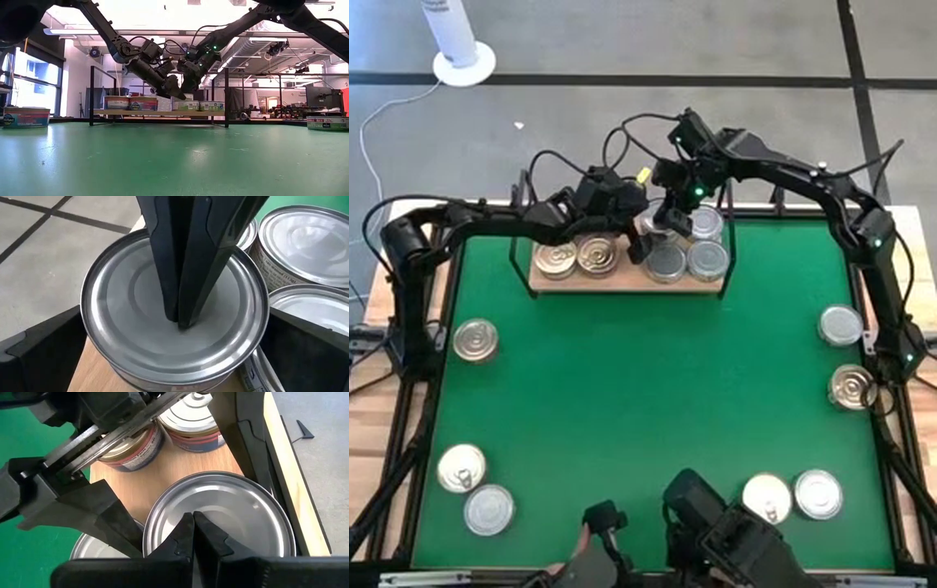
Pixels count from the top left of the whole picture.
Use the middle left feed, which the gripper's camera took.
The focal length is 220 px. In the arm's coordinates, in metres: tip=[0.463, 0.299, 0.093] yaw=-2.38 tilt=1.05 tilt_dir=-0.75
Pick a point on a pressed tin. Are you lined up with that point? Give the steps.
Pressed tin: at (145, 335)
Going straight down, the gripper lands at: (173, 314)
Error right in the picture ≈ -0.012 m
Error up in the picture ≈ -0.017 m
Picture right, in the arm's axes = (cos(yaw), sin(yaw)) = (cos(-2.38), sin(-2.38)) = (-0.724, -0.690)
Picture up, in the arm's axes = (-sin(yaw), cos(yaw)) = (0.690, -0.724)
Move = error right × picture right + error up × picture up = -0.012 × (-0.724, -0.690) + (-0.017) × (0.690, -0.724) = (-0.003, 0.021) m
Goal = tip + move = (0.463, 0.299) + (-0.003, 0.021) = (0.460, 0.320) m
Length of the move = √((-0.003)² + 0.021²) = 0.021 m
Lined up (within 0.02 m)? 0.021 ≥ 0.02, so no
